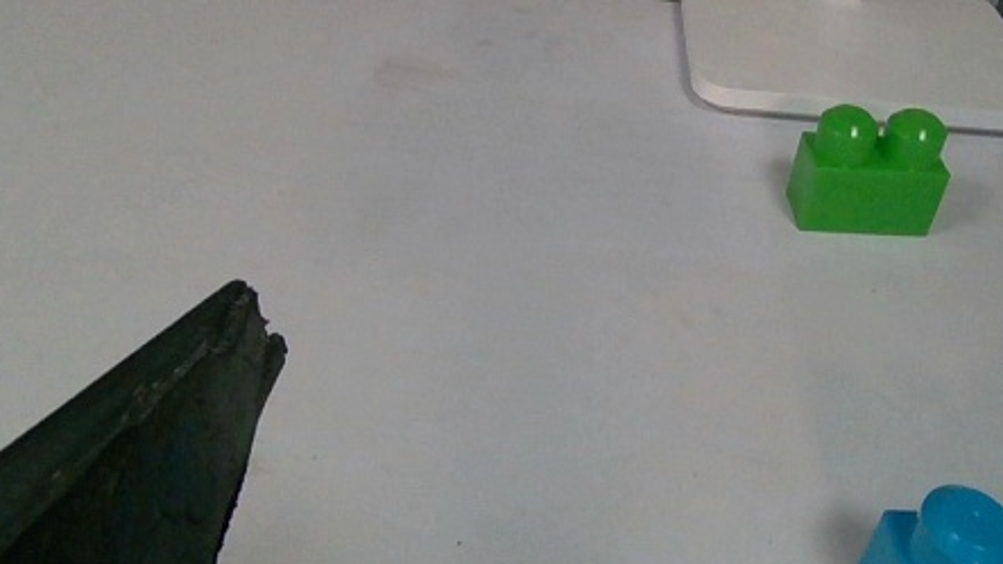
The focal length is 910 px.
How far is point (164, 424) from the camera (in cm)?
7.7
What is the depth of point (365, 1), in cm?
65.4
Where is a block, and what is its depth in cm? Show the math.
Location: (859, 180)
Edge pixels: (792, 165), (948, 175)
Size in pixels = sqrt((948 - 792)**2 + (175 - 165)**2) = 156 px
True size ~ 7.3 cm
Depth = focal length * true size / size in pixels = 910 * 7.3 / 156 = 42.6 cm
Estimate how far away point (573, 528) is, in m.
0.316
